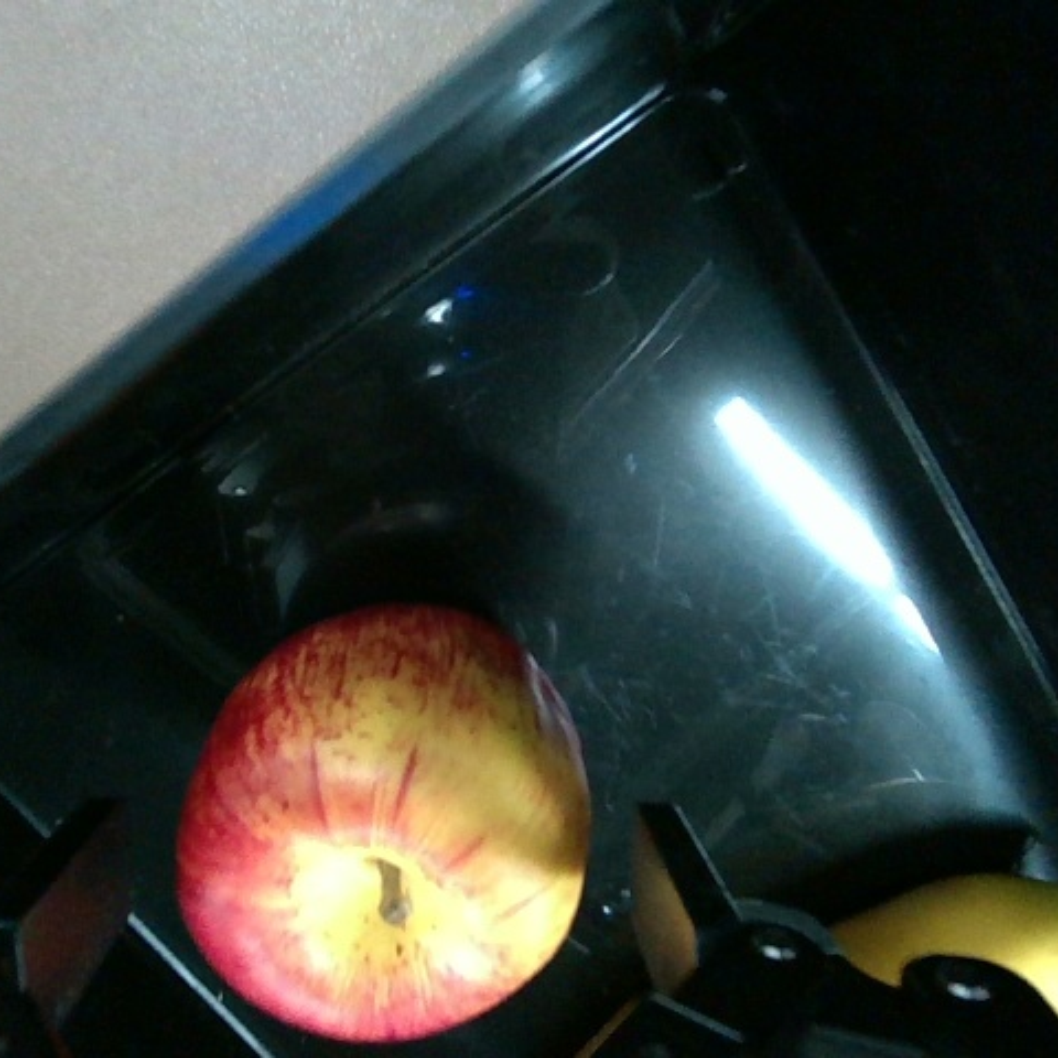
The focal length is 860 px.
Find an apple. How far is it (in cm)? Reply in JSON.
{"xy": [384, 827], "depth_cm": 13.3}
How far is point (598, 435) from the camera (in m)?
0.179
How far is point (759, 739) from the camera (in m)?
0.199
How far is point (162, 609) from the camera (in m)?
0.195
